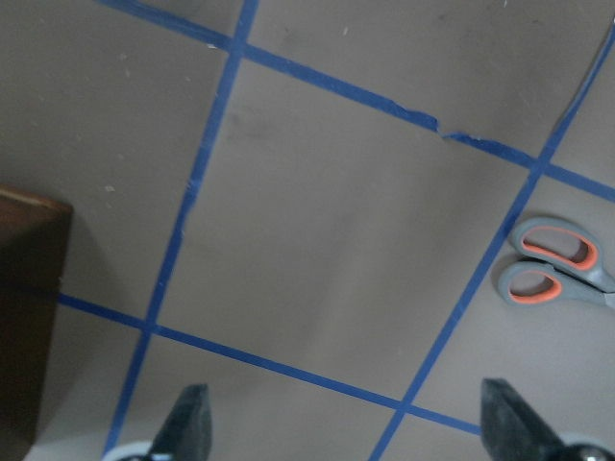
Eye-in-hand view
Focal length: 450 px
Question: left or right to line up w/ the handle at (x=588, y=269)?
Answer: right

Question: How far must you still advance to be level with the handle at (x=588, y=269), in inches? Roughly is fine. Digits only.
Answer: 8

